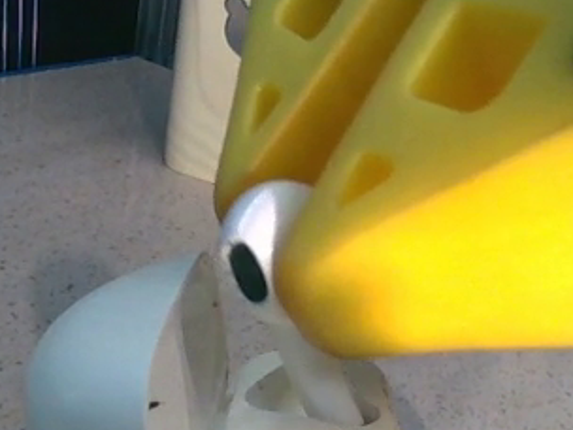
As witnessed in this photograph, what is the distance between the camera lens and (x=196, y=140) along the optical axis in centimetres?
54.1

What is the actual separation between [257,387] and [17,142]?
1.667 ft

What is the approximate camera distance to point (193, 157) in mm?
548

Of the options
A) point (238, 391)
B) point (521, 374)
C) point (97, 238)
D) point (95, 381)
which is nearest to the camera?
point (95, 381)

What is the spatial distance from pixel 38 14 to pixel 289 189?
72.7 centimetres

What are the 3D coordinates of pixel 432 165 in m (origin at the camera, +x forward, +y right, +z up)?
(0.063, 0.012, 0.004)

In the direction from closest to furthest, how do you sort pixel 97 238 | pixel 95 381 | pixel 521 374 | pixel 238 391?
pixel 95 381, pixel 238 391, pixel 521 374, pixel 97 238

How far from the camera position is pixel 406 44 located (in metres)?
0.072

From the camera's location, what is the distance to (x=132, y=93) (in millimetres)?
708

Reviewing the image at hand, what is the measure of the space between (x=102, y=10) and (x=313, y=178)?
783 mm

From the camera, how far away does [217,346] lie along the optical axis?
83 mm

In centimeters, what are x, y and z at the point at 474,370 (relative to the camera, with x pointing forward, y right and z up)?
(39.3, 10.2, -8.5)

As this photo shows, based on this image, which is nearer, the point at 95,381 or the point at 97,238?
the point at 95,381

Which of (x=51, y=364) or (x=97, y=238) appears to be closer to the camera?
(x=51, y=364)

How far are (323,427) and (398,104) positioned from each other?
3.4 cm

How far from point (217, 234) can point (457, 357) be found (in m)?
0.173

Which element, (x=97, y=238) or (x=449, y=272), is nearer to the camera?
(x=449, y=272)

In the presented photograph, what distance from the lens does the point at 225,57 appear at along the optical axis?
511 millimetres

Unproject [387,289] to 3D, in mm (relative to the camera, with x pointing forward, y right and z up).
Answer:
(68, 9, -7)

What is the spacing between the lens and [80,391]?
0.202 feet

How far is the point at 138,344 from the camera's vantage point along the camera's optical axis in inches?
2.53

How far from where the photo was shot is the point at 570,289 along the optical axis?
65mm
